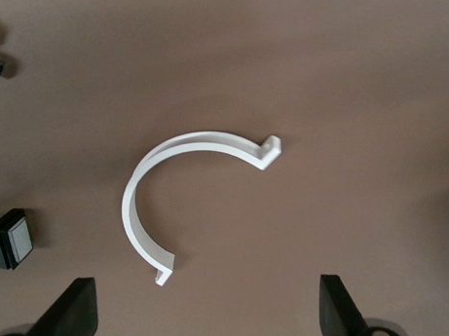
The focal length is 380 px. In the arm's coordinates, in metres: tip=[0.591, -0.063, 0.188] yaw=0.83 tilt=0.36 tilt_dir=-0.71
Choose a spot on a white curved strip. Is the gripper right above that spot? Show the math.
White curved strip: at (218, 141)
Going straight down, the gripper lands at: (218, 116)
Gap right in the image ≈ 0.000 m
Gap up in the image ≈ -0.018 m
Image right, in the arm's axes = (cos(yaw), sin(yaw)) = (cos(0.83), sin(0.83)) = (0.675, 0.738)
Image up, in the arm's axes = (-sin(yaw), cos(yaw)) = (-0.738, 0.675)
Move = gap right × image right + gap up × image up = 0.000 × (0.675, 0.738) + (-0.018) × (-0.738, 0.675) = (0.013, -0.012) m
New position = tip + move = (0.591, -0.063) + (0.013, -0.012) = (0.604, -0.075) m
Distance to move = √(0.013² + (-0.012)²) = 0.018 m
Lined up (within 0.02 m)? 0.018 < 0.02, so yes
